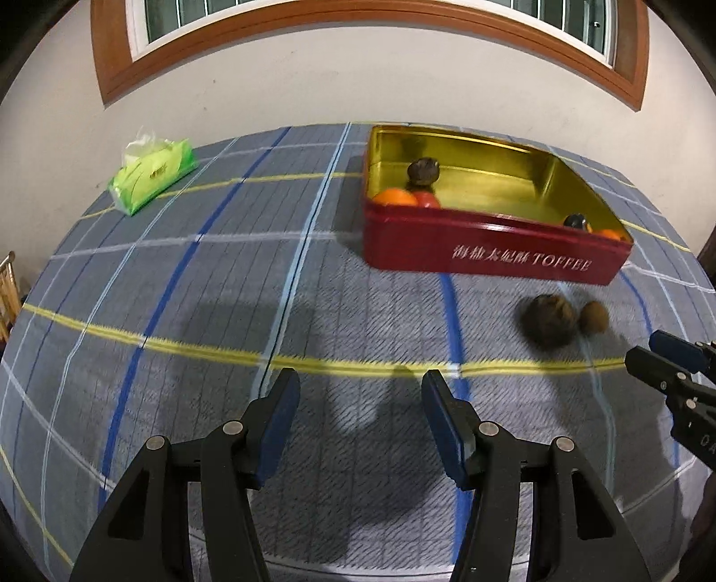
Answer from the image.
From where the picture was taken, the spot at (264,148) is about thirty-five centimetres away.
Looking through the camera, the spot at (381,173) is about twenty-seven centimetres away.
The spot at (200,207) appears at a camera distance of twenty-six centimetres.
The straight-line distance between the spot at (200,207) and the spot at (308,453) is twenty-seven centimetres.
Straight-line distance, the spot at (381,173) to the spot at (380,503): twenty-nine centimetres.
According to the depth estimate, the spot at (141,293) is eighteen centimetres from the camera.
